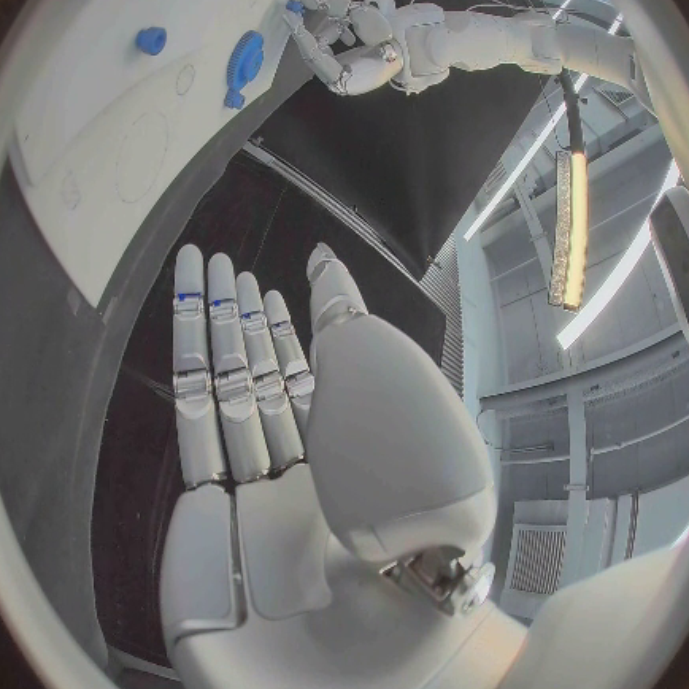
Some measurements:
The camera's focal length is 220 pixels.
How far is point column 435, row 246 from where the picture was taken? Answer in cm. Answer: 116.4
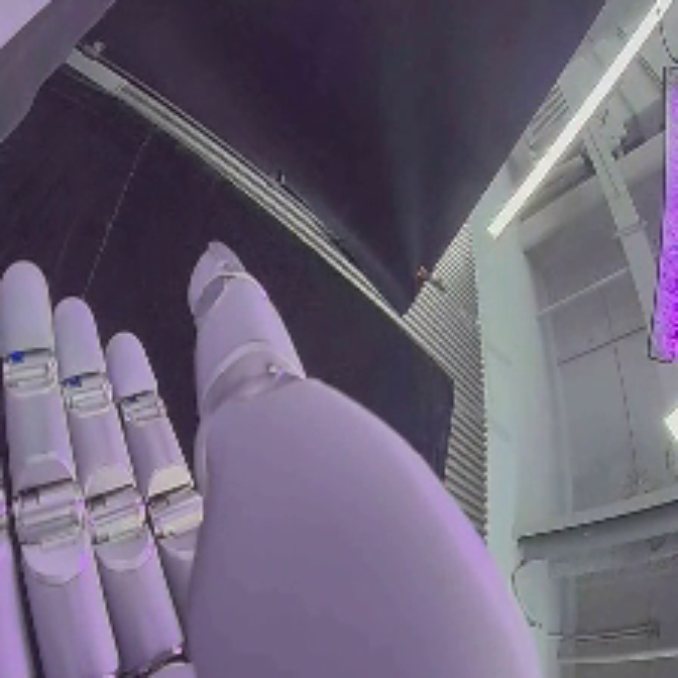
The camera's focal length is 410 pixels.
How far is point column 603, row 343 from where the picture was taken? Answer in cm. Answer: 253.7
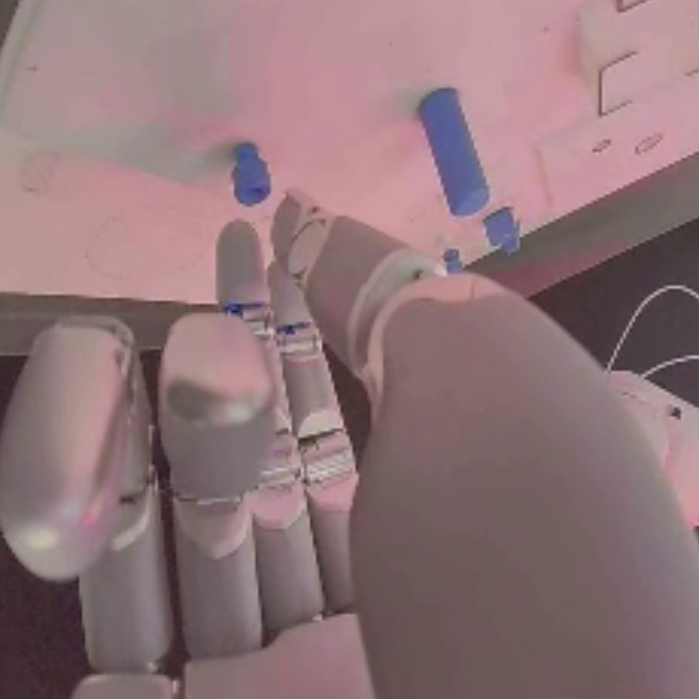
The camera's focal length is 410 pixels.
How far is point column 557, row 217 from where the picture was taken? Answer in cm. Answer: 34.2
